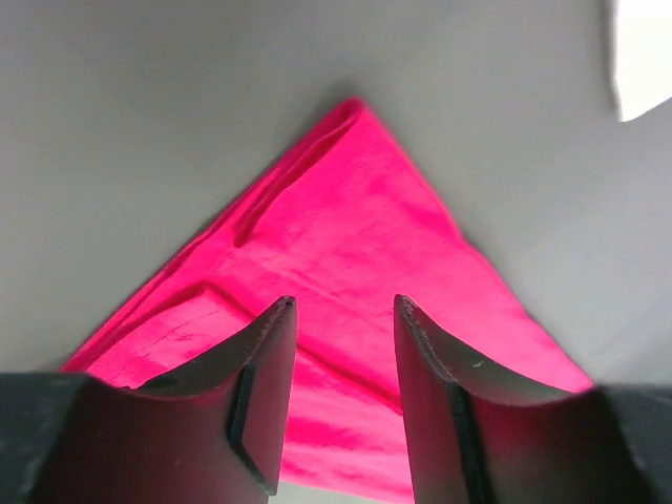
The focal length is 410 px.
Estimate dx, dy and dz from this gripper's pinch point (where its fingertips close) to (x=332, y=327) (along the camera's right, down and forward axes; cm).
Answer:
(-0.6, 2.5, 9.6)

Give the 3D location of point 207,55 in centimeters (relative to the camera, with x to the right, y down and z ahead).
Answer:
(-4.7, -6.9, 14.3)

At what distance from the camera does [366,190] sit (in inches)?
7.76

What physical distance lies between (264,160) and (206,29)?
0.171 ft

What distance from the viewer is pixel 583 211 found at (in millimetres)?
276

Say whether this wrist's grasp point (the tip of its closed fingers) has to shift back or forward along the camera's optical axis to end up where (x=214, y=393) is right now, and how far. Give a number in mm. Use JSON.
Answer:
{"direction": "back", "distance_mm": 86}

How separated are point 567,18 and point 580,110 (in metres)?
0.054

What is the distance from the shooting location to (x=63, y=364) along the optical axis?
7.66 inches

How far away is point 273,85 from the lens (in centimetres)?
15.6

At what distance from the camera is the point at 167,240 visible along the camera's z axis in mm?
178

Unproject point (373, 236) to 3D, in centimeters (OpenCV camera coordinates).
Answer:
(1.7, -0.8, 21.7)

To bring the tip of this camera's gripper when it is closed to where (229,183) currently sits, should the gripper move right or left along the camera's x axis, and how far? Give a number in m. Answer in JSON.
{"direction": "left", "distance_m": 0.048}

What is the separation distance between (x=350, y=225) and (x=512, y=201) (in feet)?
0.346

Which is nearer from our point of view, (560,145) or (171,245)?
(171,245)

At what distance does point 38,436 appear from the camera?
3.2cm

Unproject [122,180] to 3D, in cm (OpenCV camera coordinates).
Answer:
(-8.4, -2.8, 15.6)

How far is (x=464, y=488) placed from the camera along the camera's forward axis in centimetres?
6.8

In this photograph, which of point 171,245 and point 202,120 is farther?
point 171,245

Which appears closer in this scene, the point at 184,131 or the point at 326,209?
the point at 184,131

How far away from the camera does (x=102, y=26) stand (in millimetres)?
128

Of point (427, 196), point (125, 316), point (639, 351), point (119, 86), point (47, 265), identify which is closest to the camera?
point (119, 86)

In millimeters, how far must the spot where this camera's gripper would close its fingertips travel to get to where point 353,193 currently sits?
66

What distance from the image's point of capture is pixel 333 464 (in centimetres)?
35.1

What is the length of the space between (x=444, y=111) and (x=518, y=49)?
0.140ft

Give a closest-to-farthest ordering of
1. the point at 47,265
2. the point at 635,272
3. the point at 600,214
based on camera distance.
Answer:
the point at 47,265 < the point at 600,214 < the point at 635,272

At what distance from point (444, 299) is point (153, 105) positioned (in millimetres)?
200

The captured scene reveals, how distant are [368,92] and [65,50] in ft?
0.353
